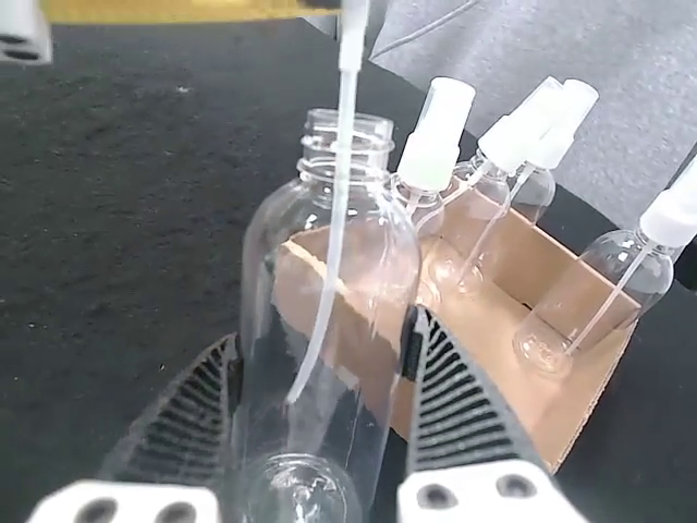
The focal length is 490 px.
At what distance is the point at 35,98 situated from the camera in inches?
13.04

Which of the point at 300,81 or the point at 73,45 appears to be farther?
the point at 300,81

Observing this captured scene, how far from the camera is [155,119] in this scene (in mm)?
353

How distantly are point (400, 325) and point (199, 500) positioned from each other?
6.0 centimetres

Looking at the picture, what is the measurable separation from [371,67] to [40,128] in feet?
1.056

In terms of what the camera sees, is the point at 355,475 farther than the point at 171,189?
No

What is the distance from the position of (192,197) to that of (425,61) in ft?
1.287

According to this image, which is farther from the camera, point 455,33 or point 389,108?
point 455,33

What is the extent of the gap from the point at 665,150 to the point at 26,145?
540 mm

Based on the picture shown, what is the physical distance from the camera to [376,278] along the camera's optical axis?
4.41 inches

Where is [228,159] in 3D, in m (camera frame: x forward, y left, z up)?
(0.344, 0.079, 0.067)

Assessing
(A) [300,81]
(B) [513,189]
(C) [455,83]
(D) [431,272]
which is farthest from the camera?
(A) [300,81]

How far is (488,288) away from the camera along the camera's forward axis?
0.328 m

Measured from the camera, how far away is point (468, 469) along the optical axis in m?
0.081

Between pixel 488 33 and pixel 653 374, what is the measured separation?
387 millimetres

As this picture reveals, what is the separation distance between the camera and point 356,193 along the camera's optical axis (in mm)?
109

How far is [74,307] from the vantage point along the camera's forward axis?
235mm

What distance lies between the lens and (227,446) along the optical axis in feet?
0.323

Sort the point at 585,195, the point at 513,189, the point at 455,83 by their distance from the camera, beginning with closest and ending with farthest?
the point at 455,83 < the point at 513,189 < the point at 585,195

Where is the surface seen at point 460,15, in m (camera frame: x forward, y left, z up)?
(0.550, -0.130, 0.265)

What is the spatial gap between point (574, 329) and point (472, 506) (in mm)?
237

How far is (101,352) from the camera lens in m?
0.225

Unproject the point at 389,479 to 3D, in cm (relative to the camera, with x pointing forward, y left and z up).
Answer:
(21.7, -2.0, -9.8)
